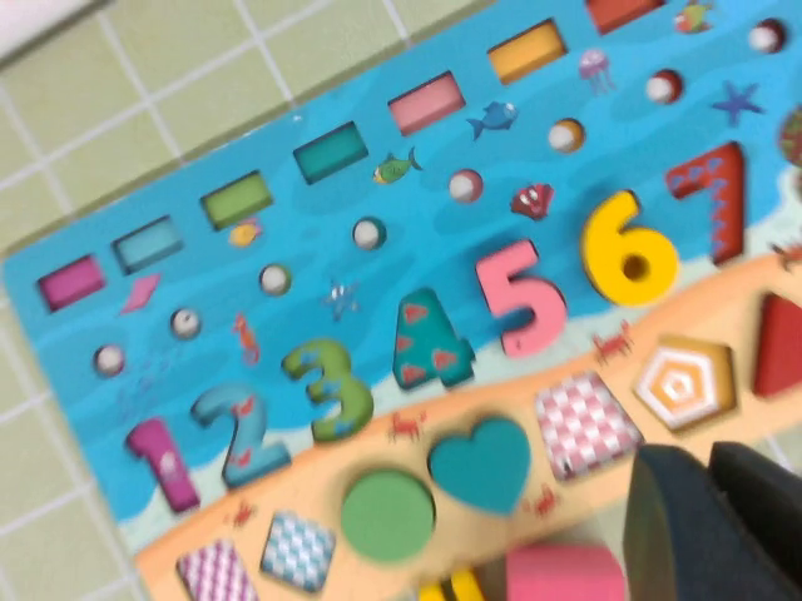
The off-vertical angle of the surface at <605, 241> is 86°.
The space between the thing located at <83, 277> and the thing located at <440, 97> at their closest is 4.9 in.
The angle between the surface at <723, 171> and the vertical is 87°.
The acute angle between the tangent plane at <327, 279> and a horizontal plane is 2°.
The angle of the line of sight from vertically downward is 6°.
